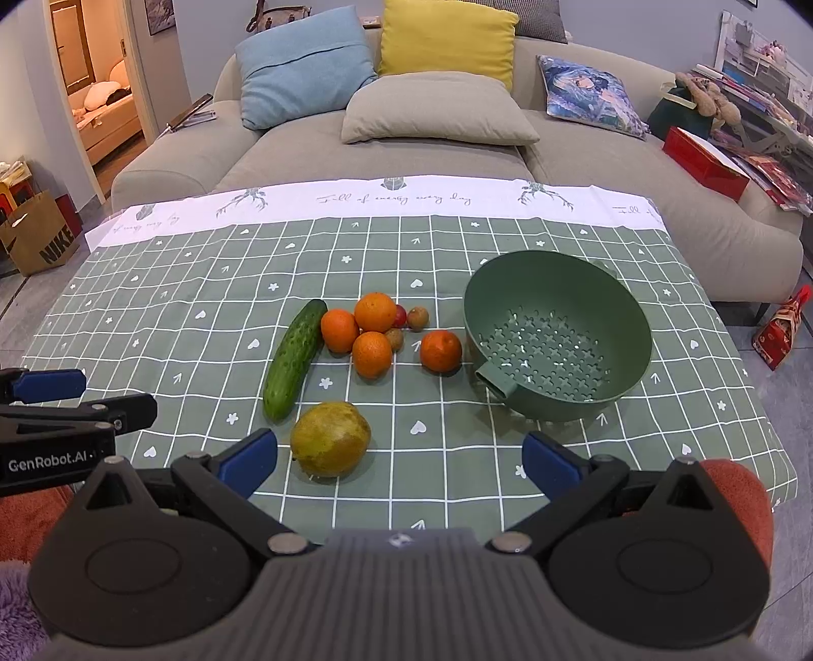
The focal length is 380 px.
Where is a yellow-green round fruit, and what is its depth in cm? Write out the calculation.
Pixel: (331, 437)
Edge pixels: (306, 411), (352, 467)
Apparent size = sqrt((352 - 306)^2 + (467 - 411)^2) = 72 px
Actual size: about 6.0 cm
Distance = focal length * actual size / apparent size = 380 * 6.0 / 72 = 31.7 cm
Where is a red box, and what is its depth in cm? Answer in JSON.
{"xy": [684, 154], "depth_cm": 77.7}
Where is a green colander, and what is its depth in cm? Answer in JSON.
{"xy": [560, 338], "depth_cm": 41.9}
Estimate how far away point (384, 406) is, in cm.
37.0
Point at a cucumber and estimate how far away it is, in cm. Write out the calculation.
Pixel: (289, 365)
Edge pixels: (276, 351), (308, 365)
Apparent size = sqrt((308 - 276)^2 + (365 - 351)^2) = 35 px
Actual size: about 3.6 cm
Distance = focal length * actual size / apparent size = 380 * 3.6 / 35 = 39.1 cm
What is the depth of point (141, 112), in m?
2.017
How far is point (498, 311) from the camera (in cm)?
42.3
